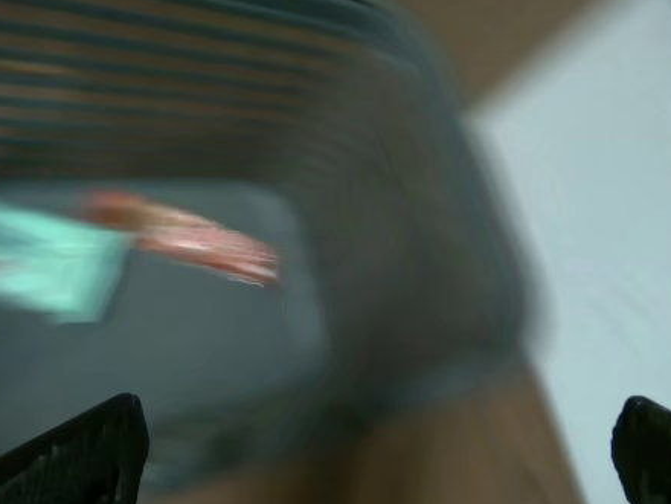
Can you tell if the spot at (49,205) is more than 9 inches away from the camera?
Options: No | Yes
Yes
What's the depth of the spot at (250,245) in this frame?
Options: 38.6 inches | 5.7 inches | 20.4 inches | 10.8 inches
20.4 inches
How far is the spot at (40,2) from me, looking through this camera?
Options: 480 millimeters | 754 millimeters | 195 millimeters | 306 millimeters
306 millimeters
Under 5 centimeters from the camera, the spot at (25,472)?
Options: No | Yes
No
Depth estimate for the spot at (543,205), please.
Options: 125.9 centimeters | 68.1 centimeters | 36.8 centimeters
68.1 centimeters
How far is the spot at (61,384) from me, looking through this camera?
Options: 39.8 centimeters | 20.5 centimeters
39.8 centimeters
